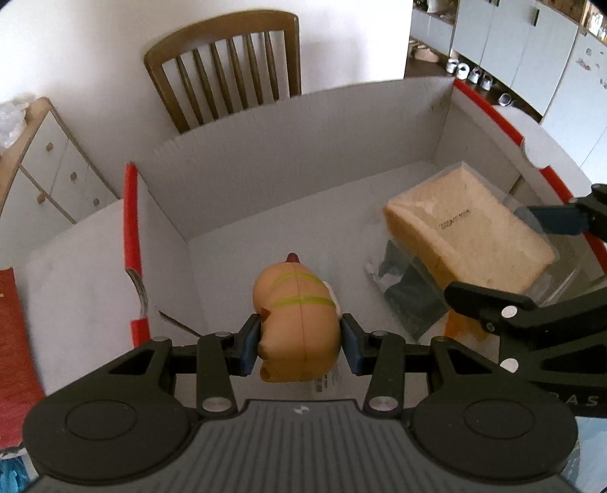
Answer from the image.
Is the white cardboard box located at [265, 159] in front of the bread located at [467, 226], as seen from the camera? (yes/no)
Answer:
no
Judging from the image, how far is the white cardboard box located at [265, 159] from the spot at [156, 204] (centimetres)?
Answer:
about 9.0 cm
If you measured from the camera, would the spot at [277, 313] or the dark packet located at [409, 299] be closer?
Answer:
the spot at [277, 313]
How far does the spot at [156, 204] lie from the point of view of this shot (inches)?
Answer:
about 7.6 in
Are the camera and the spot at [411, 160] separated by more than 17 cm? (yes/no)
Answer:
yes
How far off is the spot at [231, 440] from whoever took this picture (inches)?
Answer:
about 1.9 in
